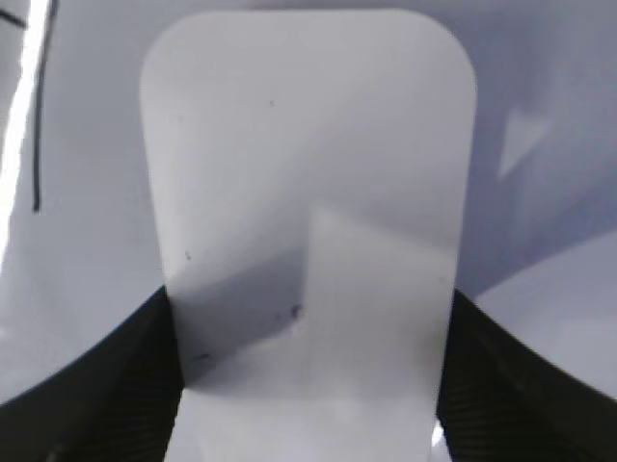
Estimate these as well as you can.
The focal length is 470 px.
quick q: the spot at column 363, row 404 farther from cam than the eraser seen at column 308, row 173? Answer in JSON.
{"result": true}

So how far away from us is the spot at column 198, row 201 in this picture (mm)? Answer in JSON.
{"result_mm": 94}

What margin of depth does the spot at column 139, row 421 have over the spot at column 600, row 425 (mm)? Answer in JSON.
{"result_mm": 24}

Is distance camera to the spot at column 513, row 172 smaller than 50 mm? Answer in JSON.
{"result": false}

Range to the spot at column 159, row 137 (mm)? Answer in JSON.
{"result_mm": 90}

